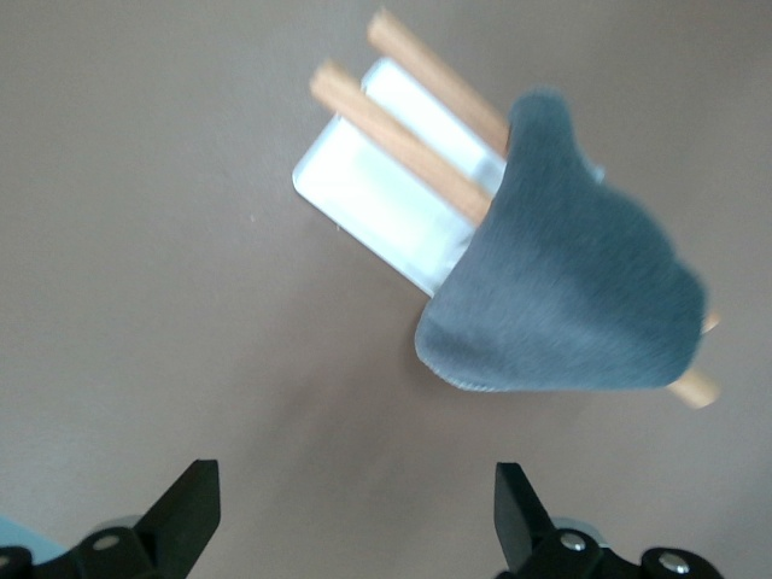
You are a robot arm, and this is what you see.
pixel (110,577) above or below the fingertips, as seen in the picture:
below
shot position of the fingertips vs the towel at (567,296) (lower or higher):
lower
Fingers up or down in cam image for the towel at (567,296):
up
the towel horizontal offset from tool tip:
right by 8.3 centimeters
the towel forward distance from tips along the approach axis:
3.1 centimeters
